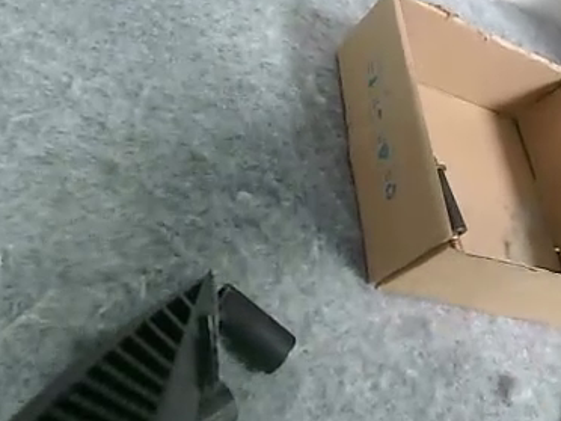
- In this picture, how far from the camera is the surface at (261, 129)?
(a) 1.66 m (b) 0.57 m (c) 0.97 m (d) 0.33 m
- (d)
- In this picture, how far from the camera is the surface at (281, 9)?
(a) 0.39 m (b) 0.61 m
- (a)
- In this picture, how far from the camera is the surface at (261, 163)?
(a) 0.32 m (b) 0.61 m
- (a)
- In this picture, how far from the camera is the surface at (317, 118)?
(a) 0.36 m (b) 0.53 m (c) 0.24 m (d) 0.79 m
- (a)
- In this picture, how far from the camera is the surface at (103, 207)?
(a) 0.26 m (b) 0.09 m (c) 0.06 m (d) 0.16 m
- (a)
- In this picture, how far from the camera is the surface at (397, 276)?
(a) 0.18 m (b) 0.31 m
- (b)
